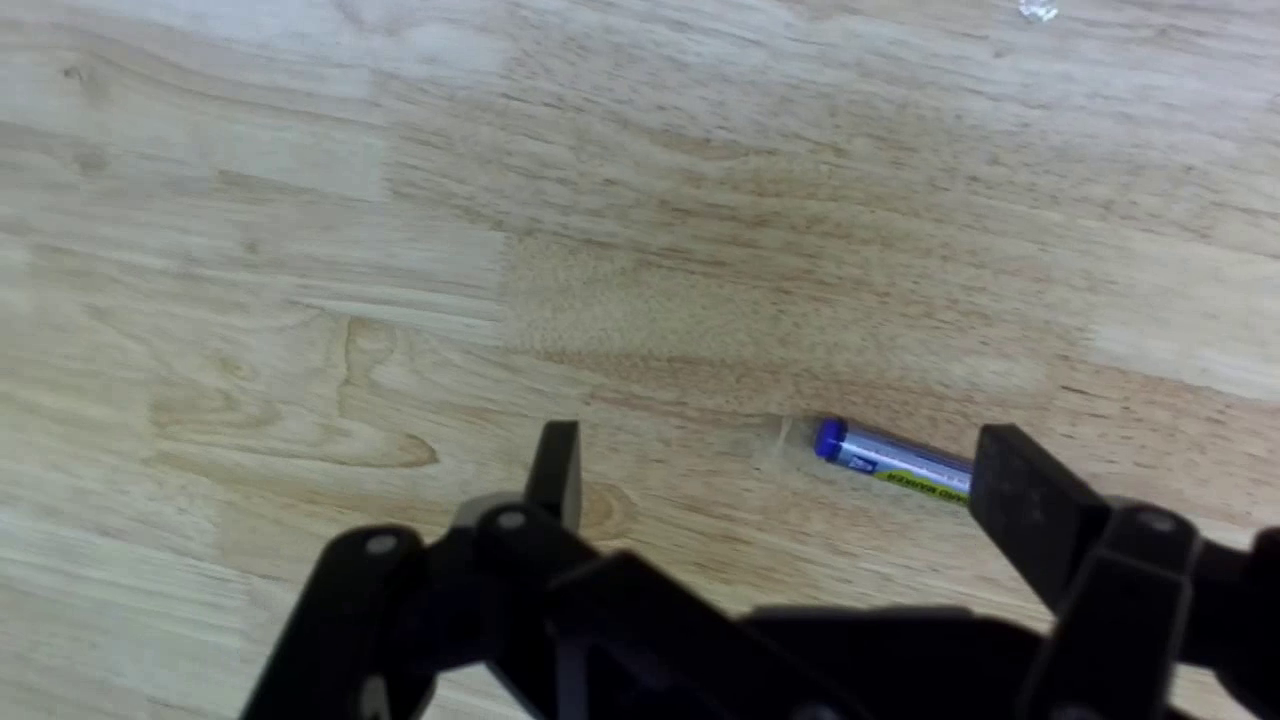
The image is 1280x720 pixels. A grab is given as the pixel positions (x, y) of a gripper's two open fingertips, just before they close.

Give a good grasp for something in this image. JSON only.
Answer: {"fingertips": [[865, 487], [902, 408]]}

